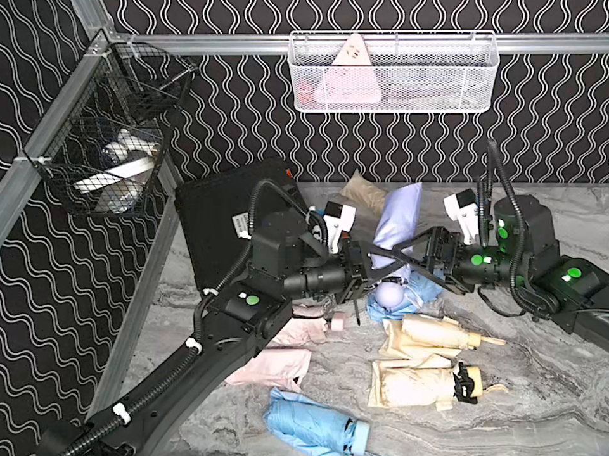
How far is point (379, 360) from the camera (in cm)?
91.7
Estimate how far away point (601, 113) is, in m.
1.109
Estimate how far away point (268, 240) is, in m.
0.570
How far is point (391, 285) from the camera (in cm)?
68.2
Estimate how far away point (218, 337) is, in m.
0.528
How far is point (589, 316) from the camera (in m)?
0.532
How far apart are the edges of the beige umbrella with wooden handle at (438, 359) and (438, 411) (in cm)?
9.3
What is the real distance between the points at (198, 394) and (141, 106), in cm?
68.0
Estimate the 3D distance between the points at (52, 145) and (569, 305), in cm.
79.3
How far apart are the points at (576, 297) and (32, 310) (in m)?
0.809
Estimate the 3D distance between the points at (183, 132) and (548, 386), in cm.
99.7
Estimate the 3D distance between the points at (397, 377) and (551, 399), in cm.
29.5
